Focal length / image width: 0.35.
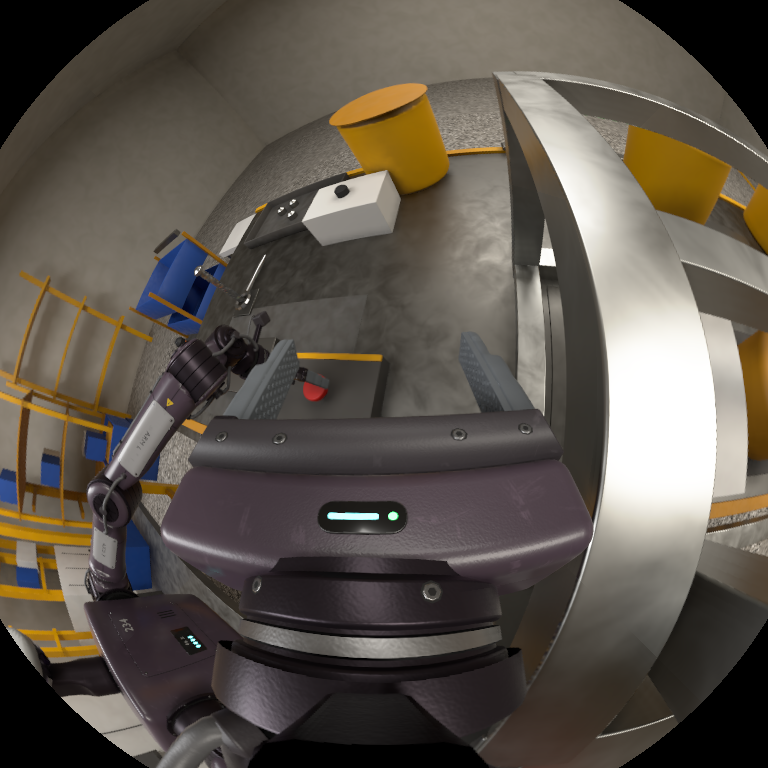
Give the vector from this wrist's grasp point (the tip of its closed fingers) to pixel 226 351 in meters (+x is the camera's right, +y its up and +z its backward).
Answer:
(-0.238, 0.028, -0.204)

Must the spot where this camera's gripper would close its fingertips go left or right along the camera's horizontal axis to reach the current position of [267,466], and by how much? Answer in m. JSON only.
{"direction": "left", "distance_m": 0.027}

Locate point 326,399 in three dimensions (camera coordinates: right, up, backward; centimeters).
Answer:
(-12.7, -3.4, -58.8)

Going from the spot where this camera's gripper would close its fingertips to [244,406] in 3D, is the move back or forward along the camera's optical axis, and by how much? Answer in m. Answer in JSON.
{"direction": "back", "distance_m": 0.058}

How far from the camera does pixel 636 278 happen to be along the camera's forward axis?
6.7 centimetres

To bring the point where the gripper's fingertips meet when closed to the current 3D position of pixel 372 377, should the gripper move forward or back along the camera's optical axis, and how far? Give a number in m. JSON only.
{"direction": "forward", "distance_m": 0.397}

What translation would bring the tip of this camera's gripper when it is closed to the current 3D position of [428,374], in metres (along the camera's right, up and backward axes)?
(0.098, -0.001, -0.407)

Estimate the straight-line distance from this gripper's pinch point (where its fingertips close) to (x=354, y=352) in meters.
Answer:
0.501

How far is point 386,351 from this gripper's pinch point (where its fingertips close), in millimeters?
464

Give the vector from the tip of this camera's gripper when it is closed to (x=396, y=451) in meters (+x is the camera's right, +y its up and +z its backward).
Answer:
(0.007, -0.039, 0.094)

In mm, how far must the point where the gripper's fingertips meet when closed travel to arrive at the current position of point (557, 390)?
449

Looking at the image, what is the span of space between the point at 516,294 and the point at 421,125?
57.5cm

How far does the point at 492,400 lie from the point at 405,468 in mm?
64

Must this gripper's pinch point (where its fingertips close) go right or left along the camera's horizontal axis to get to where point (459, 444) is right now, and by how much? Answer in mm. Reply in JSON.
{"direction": "right", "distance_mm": 24}

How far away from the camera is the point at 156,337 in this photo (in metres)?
3.406

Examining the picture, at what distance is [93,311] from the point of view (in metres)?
2.347

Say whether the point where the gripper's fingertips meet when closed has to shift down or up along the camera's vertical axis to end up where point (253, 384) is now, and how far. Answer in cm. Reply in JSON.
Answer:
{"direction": "down", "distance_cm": 2.2}

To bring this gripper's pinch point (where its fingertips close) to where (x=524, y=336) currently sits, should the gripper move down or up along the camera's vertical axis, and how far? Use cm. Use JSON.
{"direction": "up", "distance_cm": 6.9}

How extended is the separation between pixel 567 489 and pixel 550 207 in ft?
0.524

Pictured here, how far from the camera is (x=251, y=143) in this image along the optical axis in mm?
4610
